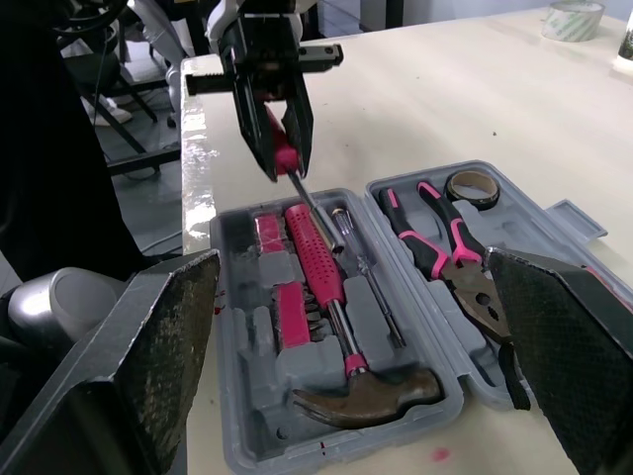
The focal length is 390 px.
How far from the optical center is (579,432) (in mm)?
67

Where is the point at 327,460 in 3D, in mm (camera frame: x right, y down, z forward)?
(5, 103, 174)

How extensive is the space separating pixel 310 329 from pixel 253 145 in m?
0.120

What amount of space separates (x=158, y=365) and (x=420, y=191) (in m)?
0.282

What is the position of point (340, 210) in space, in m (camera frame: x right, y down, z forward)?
(0.019, -0.020, 0.307)

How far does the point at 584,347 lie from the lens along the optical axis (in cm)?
6.5

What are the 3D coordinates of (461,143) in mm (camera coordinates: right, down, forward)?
(146, -92, 386)

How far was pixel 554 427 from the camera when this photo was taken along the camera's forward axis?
7.5cm

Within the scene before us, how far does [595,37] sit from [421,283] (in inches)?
24.40

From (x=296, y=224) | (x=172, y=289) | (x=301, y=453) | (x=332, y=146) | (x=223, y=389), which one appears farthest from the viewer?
(x=332, y=146)

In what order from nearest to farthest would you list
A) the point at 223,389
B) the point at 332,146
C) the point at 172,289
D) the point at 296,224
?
1. the point at 172,289
2. the point at 223,389
3. the point at 296,224
4. the point at 332,146

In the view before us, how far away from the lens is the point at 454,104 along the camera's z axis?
1.497ft

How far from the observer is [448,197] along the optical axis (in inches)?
12.63

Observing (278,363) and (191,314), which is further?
(278,363)

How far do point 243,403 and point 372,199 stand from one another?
180mm

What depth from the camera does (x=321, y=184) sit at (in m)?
0.357

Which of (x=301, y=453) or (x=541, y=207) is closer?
(x=301, y=453)

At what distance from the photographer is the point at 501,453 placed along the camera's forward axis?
180mm

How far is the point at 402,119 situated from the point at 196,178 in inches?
9.30

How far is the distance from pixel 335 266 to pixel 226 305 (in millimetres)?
76

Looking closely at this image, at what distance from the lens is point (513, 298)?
89 millimetres

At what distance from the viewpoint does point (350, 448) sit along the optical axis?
0.175 metres
